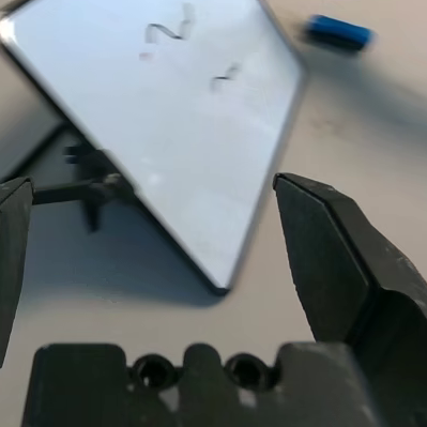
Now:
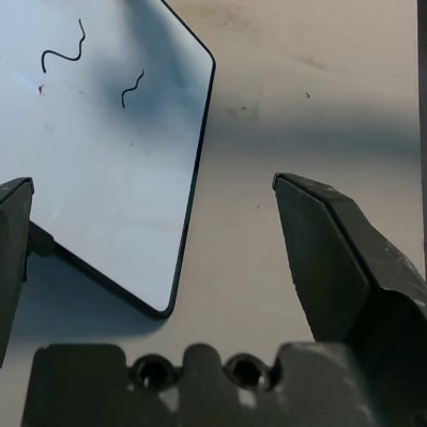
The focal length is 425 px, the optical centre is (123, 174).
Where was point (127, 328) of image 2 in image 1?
[189, 298]
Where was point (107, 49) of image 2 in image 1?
[207, 37]
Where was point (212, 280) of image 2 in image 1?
[275, 271]
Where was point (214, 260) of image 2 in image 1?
[279, 254]
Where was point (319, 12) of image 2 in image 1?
[421, 44]
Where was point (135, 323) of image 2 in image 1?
[196, 295]
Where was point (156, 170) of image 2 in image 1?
[235, 157]
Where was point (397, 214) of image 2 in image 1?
out of view
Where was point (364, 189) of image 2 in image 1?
out of view
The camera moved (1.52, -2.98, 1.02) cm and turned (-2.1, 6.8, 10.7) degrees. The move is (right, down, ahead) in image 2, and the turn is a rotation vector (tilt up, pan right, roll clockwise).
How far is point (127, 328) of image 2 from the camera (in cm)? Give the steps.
Match in image 1: (189, 298)
Lens distortion: small
With the camera's turn undone = (189, 298) rotated by (2.1, -6.8, -10.7) degrees = (158, 270)
Shift in y = 270 − 328 = -58 px
Pixels from centre = 270 − 174 = 96 px
Depth = (focal length × move down − pixels from centre × move ahead) ÷ shift = (425 × (-2.98) − 96 × 1.02) ÷ (-58) = (-1266.5 − 97.92) ÷ (-58) = -1364.42 ÷ (-58) = 23.5 cm
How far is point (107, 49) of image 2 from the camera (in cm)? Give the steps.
Match in image 1: (207, 37)
Lens distortion: small
With the camera's turn undone = (207, 37) rotated by (2.1, -6.8, -10.7) degrees = (128, 13)
Shift in y = 13 − 49 = -36 px
Pixels from centre = 13 − 174 = -161 px
Depth = (focal length × move down − pixels from centre × move ahead) ÷ shift = (425 × (-2.98) − (-161) × 1.02) ÷ (-36) = (-1266.5 − (-164.22)) ÷ (-36) = -1102.28 ÷ (-36) = 30.6 cm
